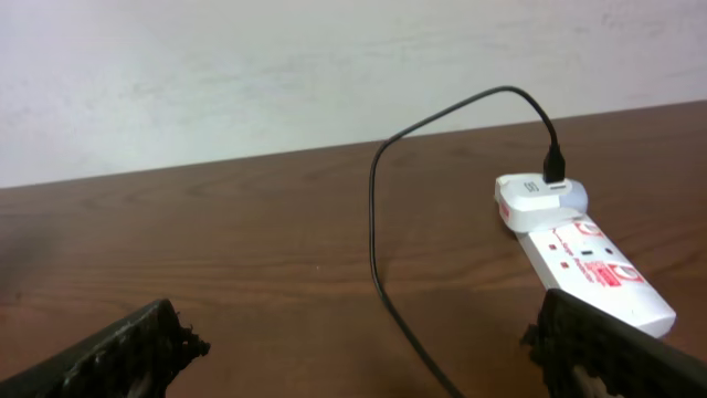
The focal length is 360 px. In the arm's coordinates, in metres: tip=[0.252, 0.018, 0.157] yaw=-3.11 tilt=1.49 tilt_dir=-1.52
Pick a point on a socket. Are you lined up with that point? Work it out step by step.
Socket: at (592, 263)
Where the gripper would land, going straight down: below the picture
Error right in the picture: about 0.171 m
Error up in the picture: about 0.160 m
Picture right, in the arm's axes = (cos(yaw), sin(yaw)) = (cos(-3.11), sin(-3.11)) = (-1.000, -0.032)
Picture up, in the arm's axes = (-sin(yaw), cos(yaw)) = (0.032, -1.000)
Move = error right * picture right + error up * picture up = 0.171 * (-1.000, -0.032) + 0.160 * (0.032, -1.000) = (-0.166, -0.165) m
New position = tip + move = (0.252, 0.018) + (-0.166, -0.165) = (0.086, -0.147) m
Length of the move = sqrt((-0.166)^2 + (-0.165)^2) = 0.234 m
Lined up (within 0.02 m)? 0.234 >= 0.02, so no
